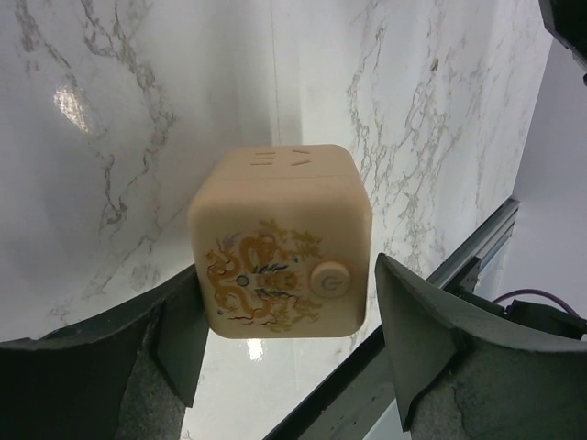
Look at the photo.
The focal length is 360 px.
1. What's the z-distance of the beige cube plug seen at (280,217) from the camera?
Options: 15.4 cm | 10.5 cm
10.5 cm
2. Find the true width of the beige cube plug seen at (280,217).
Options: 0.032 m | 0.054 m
0.054 m
